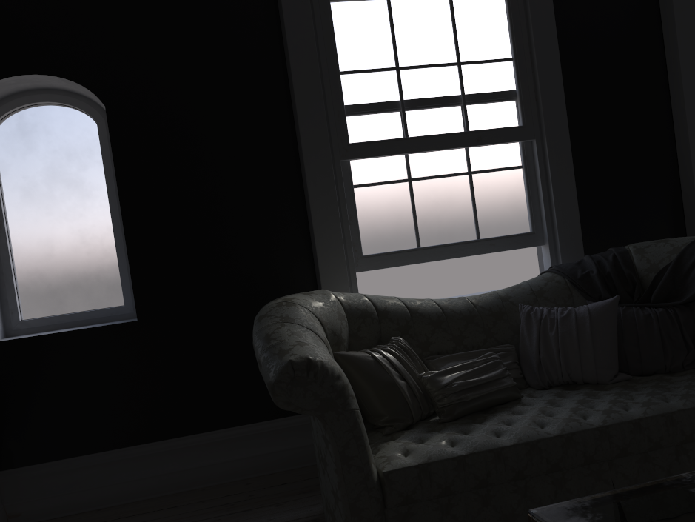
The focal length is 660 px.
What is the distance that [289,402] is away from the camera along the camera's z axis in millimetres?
2520

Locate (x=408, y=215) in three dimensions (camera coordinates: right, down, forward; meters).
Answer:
(0.40, -0.30, 4.35)

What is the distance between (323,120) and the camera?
4124 millimetres

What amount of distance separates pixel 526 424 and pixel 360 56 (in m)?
2.54

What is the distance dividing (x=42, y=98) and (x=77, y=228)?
84cm

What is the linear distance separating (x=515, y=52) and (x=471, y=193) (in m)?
0.99

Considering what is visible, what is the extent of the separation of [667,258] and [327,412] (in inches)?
91.5

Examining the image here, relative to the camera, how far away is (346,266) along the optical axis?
414cm

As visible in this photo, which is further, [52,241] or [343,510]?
[52,241]

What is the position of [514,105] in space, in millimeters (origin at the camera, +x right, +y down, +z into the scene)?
(1130, -1049, 4476)

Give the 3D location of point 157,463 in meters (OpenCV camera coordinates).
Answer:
(-1.16, 1.24, 3.97)

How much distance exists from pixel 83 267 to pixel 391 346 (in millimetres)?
2154

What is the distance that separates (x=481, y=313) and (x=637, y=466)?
1.21m

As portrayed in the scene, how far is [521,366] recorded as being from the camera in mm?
3624

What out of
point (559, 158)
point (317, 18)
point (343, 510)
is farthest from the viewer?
point (559, 158)

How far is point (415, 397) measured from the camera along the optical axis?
10.4ft

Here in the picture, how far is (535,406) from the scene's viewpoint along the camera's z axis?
316cm

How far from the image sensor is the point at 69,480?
386 centimetres

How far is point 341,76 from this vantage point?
4.21m

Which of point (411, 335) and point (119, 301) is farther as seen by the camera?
point (119, 301)

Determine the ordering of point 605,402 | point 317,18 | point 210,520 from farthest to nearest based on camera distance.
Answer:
point 317,18, point 210,520, point 605,402

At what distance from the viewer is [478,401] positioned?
316cm

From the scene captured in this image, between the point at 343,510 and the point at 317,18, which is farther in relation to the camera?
the point at 317,18
